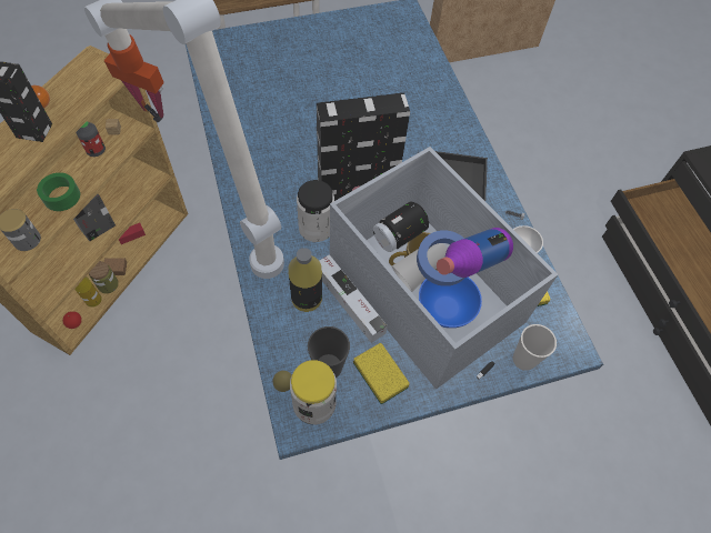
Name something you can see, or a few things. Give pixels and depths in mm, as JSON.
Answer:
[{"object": "ball", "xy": [282, 381], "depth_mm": 1230}, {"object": "box", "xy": [352, 300], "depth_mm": 1323}, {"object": "jar", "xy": [313, 392], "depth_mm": 1115}, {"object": "cup", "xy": [412, 268], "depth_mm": 1256}]

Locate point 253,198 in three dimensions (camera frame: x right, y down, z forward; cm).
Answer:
(-19.4, -13.0, 118.0)

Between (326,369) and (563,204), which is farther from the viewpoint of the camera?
(563,204)

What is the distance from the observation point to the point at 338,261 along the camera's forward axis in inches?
54.14

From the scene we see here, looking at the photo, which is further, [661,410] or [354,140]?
[661,410]

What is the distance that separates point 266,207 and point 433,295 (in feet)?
1.387

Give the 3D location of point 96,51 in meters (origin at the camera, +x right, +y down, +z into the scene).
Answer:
(-0.754, -0.624, 1.797)

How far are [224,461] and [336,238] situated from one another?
3.333 ft

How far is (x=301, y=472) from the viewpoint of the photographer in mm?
1956

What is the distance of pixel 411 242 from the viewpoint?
1.368 meters

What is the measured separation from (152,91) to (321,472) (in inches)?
49.14

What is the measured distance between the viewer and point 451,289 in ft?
4.526

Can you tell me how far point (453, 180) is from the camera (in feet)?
4.227

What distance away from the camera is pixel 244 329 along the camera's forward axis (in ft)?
7.184

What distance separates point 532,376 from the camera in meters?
1.300

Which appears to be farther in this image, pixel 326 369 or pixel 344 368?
pixel 344 368

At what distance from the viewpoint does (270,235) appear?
1.280 m

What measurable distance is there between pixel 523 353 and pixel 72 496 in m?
1.469
